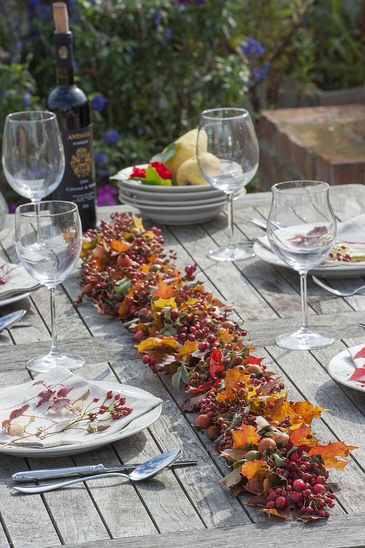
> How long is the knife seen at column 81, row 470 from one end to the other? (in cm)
20.0 cm.
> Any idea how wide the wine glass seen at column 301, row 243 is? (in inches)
3.1 in.
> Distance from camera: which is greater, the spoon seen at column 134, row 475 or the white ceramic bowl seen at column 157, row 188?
The white ceramic bowl.
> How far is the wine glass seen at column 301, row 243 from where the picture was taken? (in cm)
151.0 cm.
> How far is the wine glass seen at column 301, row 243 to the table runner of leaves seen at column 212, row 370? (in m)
0.227 m.
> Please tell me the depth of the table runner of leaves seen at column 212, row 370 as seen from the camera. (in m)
1.389 m.
